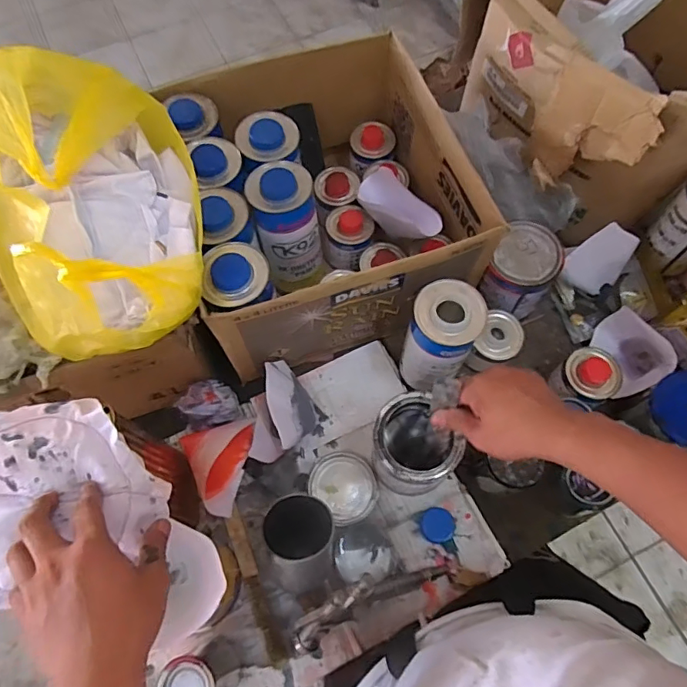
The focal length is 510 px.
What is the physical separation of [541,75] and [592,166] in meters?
0.139

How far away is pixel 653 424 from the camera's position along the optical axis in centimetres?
62.8

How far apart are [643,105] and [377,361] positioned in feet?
1.461

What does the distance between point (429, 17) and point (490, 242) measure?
187.8 centimetres

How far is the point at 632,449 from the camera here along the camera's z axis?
1.285 feet

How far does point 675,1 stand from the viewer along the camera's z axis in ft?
2.495

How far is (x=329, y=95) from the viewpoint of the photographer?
0.814 meters

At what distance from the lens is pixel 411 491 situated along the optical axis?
68.9 centimetres

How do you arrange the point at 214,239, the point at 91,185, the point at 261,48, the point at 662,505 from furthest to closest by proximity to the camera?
the point at 261,48 > the point at 214,239 > the point at 91,185 > the point at 662,505

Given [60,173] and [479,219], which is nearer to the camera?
[60,173]

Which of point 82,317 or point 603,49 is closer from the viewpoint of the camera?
point 82,317

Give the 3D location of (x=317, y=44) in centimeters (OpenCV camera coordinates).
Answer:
(-10.2, -118.2, 201.2)

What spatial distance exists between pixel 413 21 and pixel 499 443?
210.6 cm

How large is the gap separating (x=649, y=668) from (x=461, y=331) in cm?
34.1

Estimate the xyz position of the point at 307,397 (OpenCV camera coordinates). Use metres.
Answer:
(-0.050, 0.075, 0.707)

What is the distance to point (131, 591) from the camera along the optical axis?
1.176 ft

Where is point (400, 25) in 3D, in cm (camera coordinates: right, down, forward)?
(22.8, -126.5, 202.3)

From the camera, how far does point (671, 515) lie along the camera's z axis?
0.373 metres

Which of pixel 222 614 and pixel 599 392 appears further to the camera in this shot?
pixel 599 392

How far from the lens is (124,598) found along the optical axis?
0.352 m

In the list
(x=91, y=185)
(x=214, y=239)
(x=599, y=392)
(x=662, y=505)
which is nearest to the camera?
(x=662, y=505)

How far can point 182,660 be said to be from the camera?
1.779 ft

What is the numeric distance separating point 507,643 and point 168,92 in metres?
0.752
